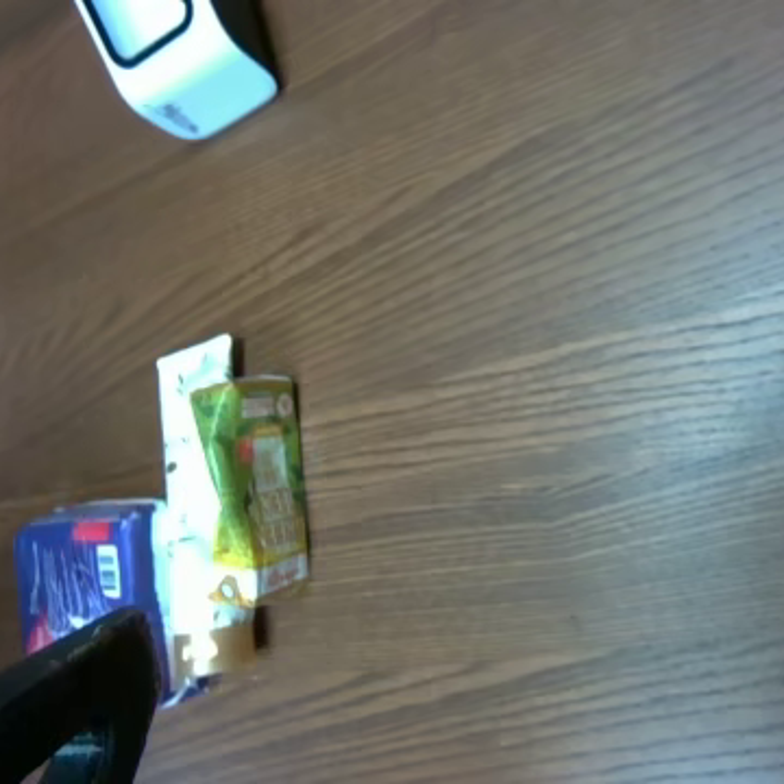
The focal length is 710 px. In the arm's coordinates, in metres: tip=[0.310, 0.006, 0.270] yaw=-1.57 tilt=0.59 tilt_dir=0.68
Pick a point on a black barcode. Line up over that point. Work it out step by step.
Black barcode: pixel (105, 554)
Spot straight below the gripper: (712, 469)
Error right in the picture ≈ -0.367 m
Error up in the picture ≈ -0.068 m
Picture right, in the arm's axes = (cos(yaw), sin(yaw)) = (cos(-1.57), sin(-1.57)) = (0.001, -1.000)
Picture up, in the arm's axes = (-sin(yaw), cos(yaw)) = (1.000, 0.001)
Move = error right × picture right + error up × picture up = -0.367 × (0.001, -1.000) + (-0.068) × (1.000, 0.001) = (-0.068, 0.367) m
Target = tip + move = (0.310, 0.006) + (-0.068, 0.367) = (0.242, 0.373) m
Length of the move = √((-0.068)² + 0.367²) = 0.373 m
Already lined up (within 0.02 m)? 0.373 ≥ 0.02, so no
